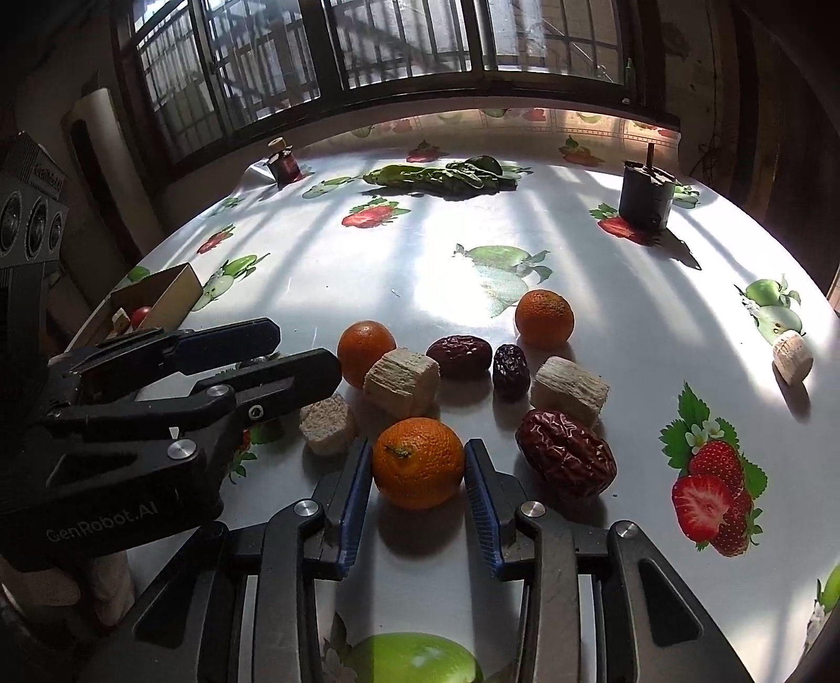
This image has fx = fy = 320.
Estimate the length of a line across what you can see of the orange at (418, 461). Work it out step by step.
Actual span ≈ 3.4 cm
Opposite edges: (418, 417), (418, 509)
Span in the image = 509 - 417 = 92 px
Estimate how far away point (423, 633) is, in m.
0.09
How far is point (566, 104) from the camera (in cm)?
75.7
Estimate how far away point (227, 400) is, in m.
0.08
